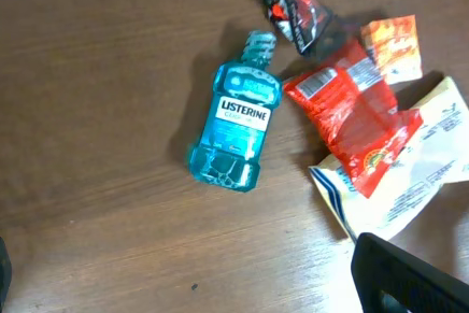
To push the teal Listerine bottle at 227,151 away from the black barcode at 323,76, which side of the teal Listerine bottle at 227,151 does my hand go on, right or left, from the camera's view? right
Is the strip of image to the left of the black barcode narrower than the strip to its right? no
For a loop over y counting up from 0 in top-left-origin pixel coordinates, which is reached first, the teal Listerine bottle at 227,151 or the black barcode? the black barcode
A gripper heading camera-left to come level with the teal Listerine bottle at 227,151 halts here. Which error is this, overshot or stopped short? overshot
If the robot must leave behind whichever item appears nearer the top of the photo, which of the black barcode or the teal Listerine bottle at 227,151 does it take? the teal Listerine bottle
